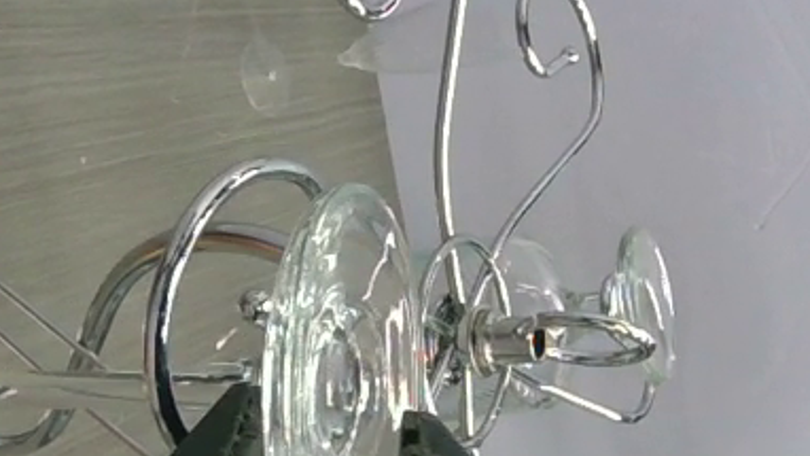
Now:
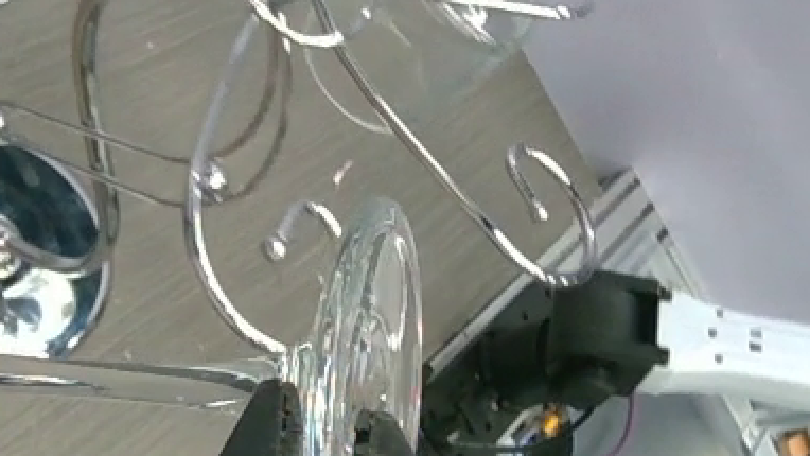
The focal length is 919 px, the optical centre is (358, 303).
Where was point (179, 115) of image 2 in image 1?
[91, 243]
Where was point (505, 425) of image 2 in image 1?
out of view
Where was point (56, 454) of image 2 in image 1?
out of view
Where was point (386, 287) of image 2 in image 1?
moved
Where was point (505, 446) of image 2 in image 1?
out of view
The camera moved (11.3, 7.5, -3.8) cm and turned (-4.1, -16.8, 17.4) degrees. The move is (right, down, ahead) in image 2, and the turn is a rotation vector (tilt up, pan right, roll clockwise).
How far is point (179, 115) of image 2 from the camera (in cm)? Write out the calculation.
Same point in image 1: (91, 243)
Lens distortion: small
Without the rotation = (91, 243) rotated by (4.1, 16.8, -17.4) degrees = (348, 221)
Disparity in x = 348 - 179 = 169 px
Pixels from centre = 348 - 358 = -10 px
Depth = (focal length * move right - pixels from centre * move ahead) / disparity = (919 * 11.3 - (-10) * (-3.8)) / 169 = (10384.7 - 38) / 169 = 10346.7 / 169 = 61.2 cm
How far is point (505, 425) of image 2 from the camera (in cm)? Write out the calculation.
Same point in image 1: out of view, so can't triangulate
Depth by eye ≈ 71.0 cm
